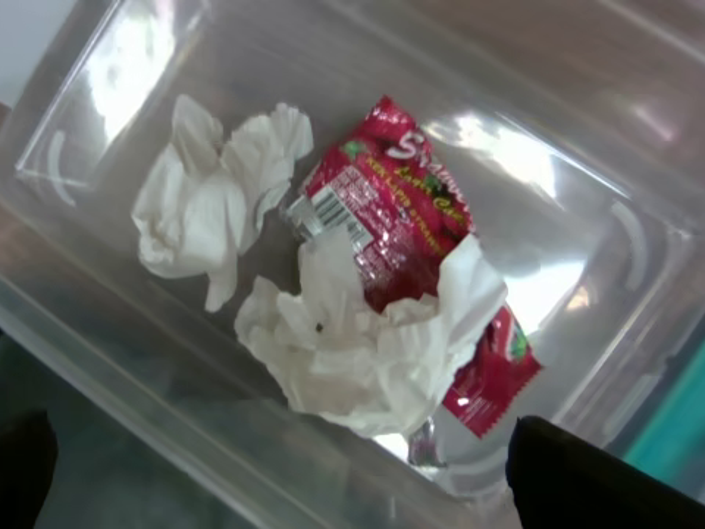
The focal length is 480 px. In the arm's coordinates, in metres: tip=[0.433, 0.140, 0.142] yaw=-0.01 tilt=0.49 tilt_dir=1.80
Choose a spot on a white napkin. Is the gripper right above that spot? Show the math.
White napkin: pixel (362, 365)
Going straight down, the gripper lands at: (308, 358)
Offset right in the image ≈ 0.020 m
Offset up in the image ≈ -0.002 m
Image right, in the arm's axes = (cos(yaw), sin(yaw)) = (cos(-0.01), sin(-0.01)) = (1.000, -0.010)
Image up, in the arm's axes = (-sin(yaw), cos(yaw)) = (0.010, 1.000)
Move = offset right · image right + offset up · image up = 0.020 · (1.000, -0.010) + (-0.002) · (0.010, 1.000) = (0.020, -0.002) m
Target = tip + move = (0.433, 0.140) + (0.020, -0.002) = (0.453, 0.138) m
Distance to move = √(0.020² + (-0.002)²) = 0.02010 m
Lined up (within 0.02 m)? 0.02010 ≥ 0.02, so no
